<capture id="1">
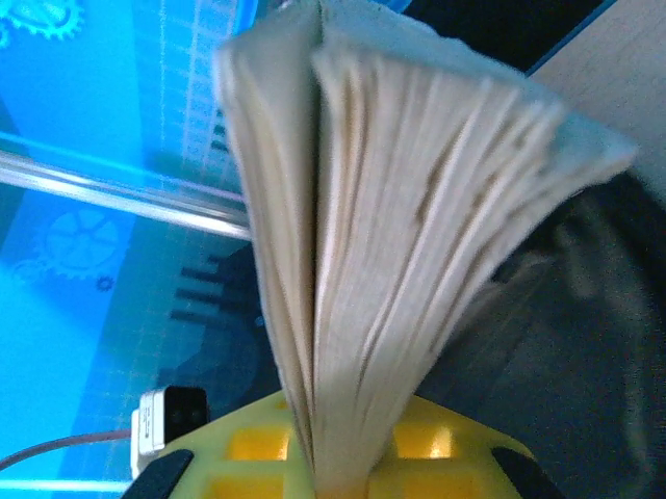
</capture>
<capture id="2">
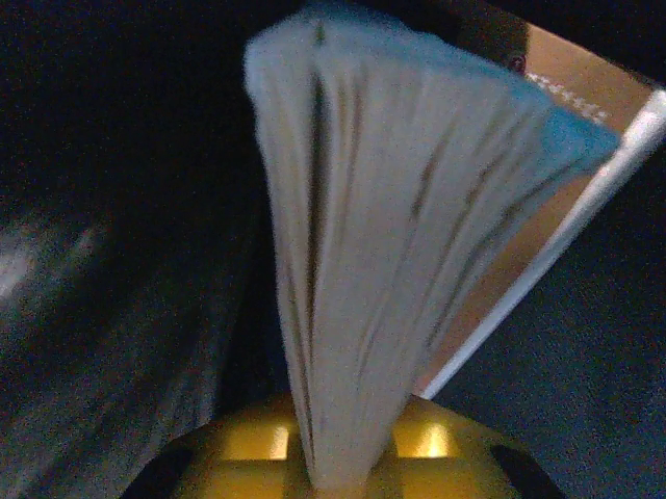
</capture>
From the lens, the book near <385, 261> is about 5.4 centimetres away.
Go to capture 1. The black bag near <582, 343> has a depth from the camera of 24.0 centimetres.
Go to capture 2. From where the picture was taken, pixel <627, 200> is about 12.4 centimetres away.
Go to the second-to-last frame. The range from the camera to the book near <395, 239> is 5.4 centimetres.
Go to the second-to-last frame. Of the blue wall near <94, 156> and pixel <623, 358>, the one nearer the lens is pixel <623, 358>.
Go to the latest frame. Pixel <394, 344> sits 5.8 centimetres from the camera.
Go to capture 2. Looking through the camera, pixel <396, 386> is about 6.2 centimetres away.
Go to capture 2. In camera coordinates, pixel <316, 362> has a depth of 5.7 centimetres.
